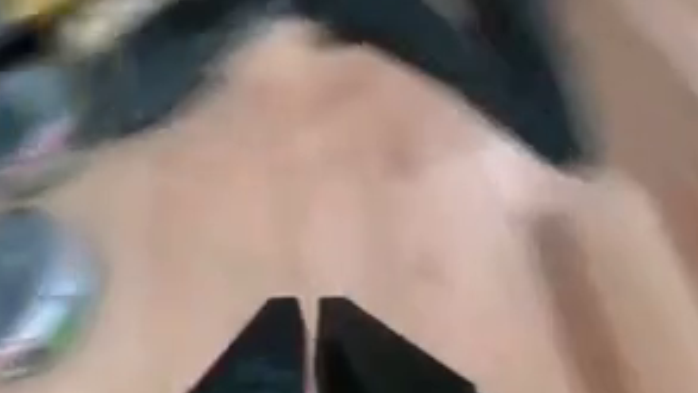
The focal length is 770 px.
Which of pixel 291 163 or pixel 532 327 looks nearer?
pixel 532 327

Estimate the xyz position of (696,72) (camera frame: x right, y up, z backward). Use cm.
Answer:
(13.0, 4.7, -31.3)

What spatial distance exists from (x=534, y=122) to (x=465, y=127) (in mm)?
141

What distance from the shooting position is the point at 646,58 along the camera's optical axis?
12.83 inches

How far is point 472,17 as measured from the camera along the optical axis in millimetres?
194

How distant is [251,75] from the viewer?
42.7 centimetres

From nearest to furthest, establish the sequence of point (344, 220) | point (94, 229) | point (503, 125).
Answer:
1. point (503, 125)
2. point (344, 220)
3. point (94, 229)

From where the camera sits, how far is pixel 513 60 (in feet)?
0.65

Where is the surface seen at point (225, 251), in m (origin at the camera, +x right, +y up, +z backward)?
(-0.060, -0.026, -0.364)

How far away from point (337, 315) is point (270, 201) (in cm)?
27.5

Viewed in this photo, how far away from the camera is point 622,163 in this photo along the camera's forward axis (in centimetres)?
30.5

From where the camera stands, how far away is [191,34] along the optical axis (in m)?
0.17

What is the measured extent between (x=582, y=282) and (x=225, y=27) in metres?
0.17

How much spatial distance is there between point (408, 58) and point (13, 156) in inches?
12.34

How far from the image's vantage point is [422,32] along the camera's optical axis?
0.19 metres

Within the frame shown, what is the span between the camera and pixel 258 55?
433 millimetres

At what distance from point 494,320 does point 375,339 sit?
0.21m

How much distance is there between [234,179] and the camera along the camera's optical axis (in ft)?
1.27

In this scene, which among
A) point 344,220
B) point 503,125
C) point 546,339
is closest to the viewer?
point 503,125

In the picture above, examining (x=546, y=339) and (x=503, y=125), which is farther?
(x=546, y=339)

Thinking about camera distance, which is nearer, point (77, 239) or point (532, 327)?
point (532, 327)

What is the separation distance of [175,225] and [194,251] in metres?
0.02

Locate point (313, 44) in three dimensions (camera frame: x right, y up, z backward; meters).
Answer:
(-0.021, 0.082, -0.418)
